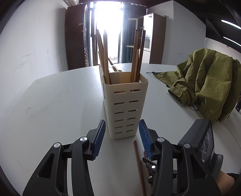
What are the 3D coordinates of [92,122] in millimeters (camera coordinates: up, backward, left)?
(-73, -281, 96)

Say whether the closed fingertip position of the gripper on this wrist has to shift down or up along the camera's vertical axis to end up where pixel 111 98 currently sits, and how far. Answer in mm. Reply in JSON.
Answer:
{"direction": "up", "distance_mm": 37}

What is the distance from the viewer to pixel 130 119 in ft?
0.651

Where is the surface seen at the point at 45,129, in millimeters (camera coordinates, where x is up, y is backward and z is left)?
(-104, -230, 271)

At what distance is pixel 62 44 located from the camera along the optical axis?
1.346 metres

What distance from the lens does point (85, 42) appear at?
1932 millimetres

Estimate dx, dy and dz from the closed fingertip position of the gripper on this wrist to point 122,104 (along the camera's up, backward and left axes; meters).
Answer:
(0.027, -0.035, -0.001)

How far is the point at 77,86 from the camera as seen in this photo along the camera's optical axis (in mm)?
465

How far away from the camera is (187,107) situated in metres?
0.355

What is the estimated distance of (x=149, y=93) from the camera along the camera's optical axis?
43.4 centimetres

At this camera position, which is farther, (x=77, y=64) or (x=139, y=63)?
(x=77, y=64)

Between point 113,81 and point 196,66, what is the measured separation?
1.701 feet

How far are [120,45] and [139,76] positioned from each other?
3.195 m

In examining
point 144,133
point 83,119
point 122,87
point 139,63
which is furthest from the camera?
point 83,119

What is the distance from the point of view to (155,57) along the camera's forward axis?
2.110m

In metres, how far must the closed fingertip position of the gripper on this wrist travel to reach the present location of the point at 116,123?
0.068

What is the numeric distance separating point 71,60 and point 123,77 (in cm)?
217.5

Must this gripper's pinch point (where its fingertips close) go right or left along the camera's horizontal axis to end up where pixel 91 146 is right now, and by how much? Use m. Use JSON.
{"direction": "left", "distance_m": 0.028}

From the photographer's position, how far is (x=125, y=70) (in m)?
0.663

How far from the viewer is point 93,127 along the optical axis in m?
0.265

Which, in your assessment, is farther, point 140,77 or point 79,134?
point 79,134

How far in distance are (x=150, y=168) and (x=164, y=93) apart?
1.239ft

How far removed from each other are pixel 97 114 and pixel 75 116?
3.14 inches

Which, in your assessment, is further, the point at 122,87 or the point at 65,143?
the point at 65,143

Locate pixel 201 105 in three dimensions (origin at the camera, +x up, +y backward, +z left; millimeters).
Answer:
(-26, -315, -371)

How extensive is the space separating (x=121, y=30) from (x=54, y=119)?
10.456 ft

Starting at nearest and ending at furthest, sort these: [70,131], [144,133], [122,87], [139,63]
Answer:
[144,133], [122,87], [139,63], [70,131]
